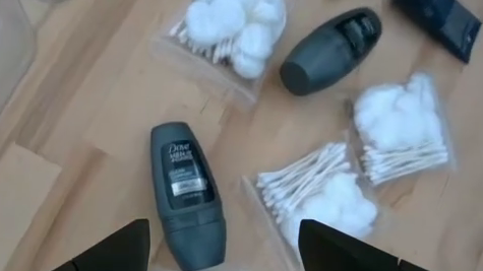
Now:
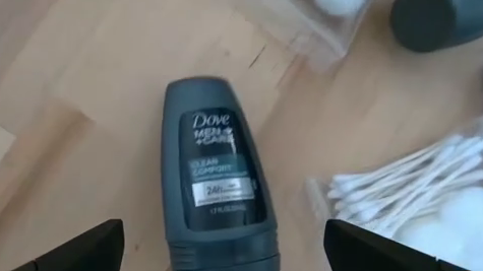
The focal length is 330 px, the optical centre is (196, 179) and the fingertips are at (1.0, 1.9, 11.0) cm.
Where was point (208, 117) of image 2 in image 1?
[177, 146]
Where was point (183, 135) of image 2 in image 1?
[164, 157]
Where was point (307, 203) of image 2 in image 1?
[244, 191]
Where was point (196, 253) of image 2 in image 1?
[176, 221]
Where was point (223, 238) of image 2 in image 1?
[190, 211]
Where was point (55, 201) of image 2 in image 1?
[89, 203]
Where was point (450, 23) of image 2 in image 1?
[307, 80]
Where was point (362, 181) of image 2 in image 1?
[276, 175]
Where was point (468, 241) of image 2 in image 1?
[341, 206]
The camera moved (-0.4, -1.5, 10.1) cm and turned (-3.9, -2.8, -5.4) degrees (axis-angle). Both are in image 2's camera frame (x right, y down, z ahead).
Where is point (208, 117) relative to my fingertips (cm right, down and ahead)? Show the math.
Match in image 1: (177, 146)
Lens distortion: small
With the camera's turn undone = (177, 146) rotated by (3.9, 2.8, 5.4) degrees = (197, 122)
Disparity in x = 197 - 208 = -11 px
Pixels from centre = 197 - 196 = 1 px
Depth = (focal length * move right - pixels from centre * move ahead) / disparity = (330 * (-0.4) - 1 * 10.1) / (-11) = (-132 - 10.1) / (-11) = -142.1 / (-11) = 12.9 cm
Right of the camera = (x - centre x) * depth / focal length = (208 - 196) * 12.9 / 330 = 0.5 cm
Down from the camera = (y - centre y) * depth / focal length = (117 - 179) * 12.9 / 330 = -2.4 cm
Offset = (right, down, depth) - fingertips = (0.5, -2.4, 12.9) - (1.0, 1.9, 11.0) = (-0.5, -4.3, 1.9) cm
Between the fingers? no
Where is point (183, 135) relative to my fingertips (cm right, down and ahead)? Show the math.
Match in image 1: (164, 157)
Lens distortion: small
With the camera's turn undone = (164, 157) rotated by (3.9, 2.8, 5.4) degrees = (183, 132)
Disparity in y = 132 - 135 = -3 px, too small to triangulate
Depth by eye ≈ 13.4 cm
Right of the camera = (x - centre x) * depth / focal length = (183 - 196) * 13.4 / 330 = -0.5 cm
Down from the camera = (y - centre y) * depth / focal length = (135 - 179) * 13.4 / 330 = -1.8 cm
Offset = (right, down, depth) - fingertips = (-0.5, -1.8, 13.4) - (1.0, 1.9, 11.0) = (-1.5, -3.7, 2.4) cm
Between the fingers? no
